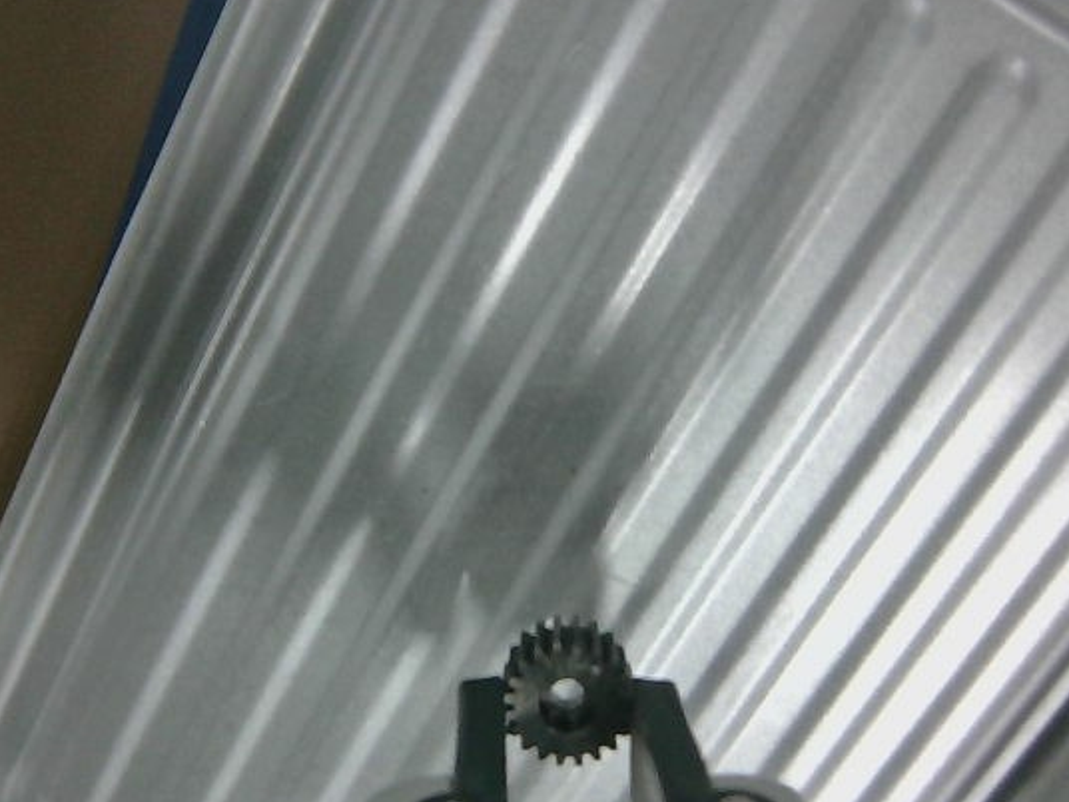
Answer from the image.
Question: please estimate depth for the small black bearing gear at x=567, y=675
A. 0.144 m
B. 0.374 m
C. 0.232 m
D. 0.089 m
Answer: A.

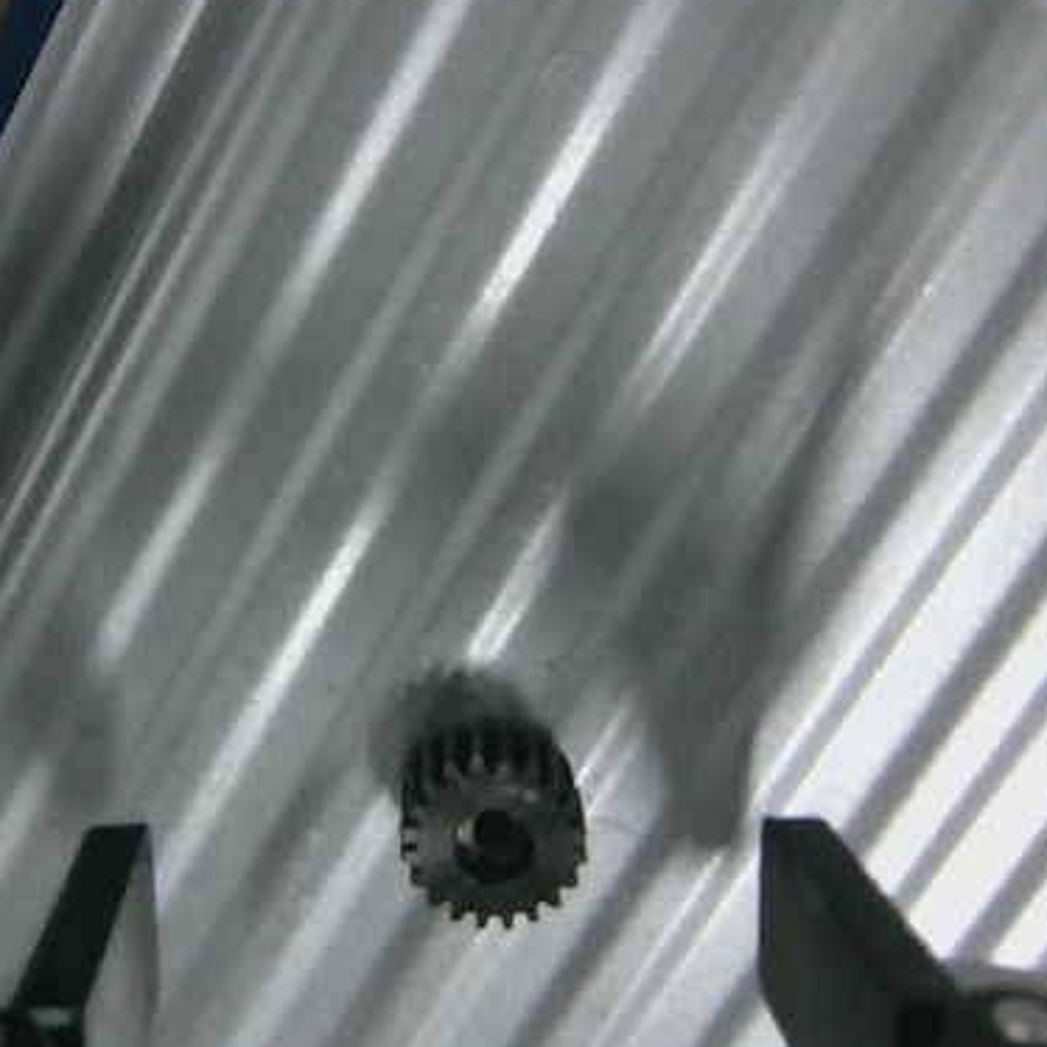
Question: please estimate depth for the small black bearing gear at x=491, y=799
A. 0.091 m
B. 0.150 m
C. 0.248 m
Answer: B.

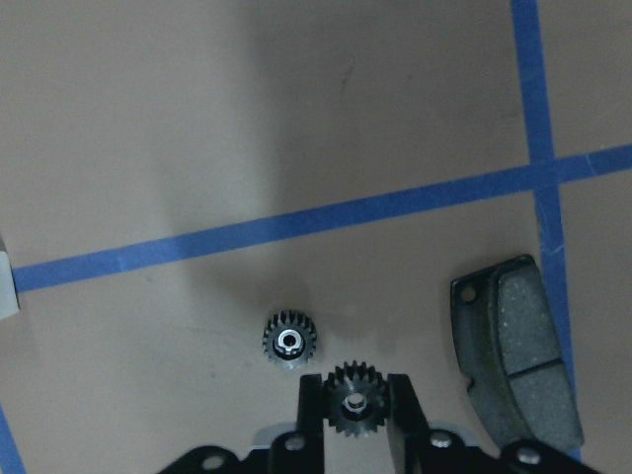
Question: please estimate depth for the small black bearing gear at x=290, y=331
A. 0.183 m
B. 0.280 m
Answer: A.

